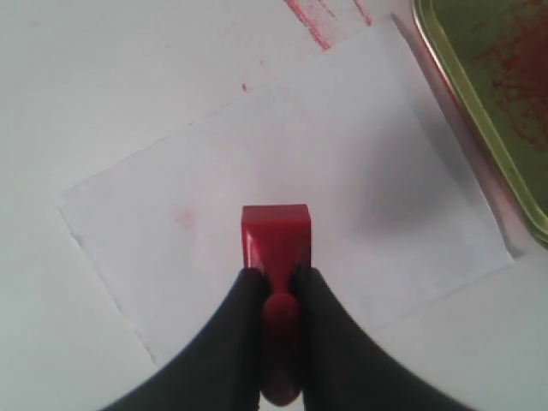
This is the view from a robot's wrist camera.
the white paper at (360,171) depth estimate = 6.5 inches
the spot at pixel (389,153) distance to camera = 6.4 inches
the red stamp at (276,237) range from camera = 4.4 inches
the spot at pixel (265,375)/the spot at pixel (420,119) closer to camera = the spot at pixel (265,375)
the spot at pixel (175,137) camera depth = 6.4 inches
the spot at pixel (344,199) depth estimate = 6.5 inches
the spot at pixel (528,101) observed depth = 6.3 inches
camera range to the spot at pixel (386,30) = 6.2 inches
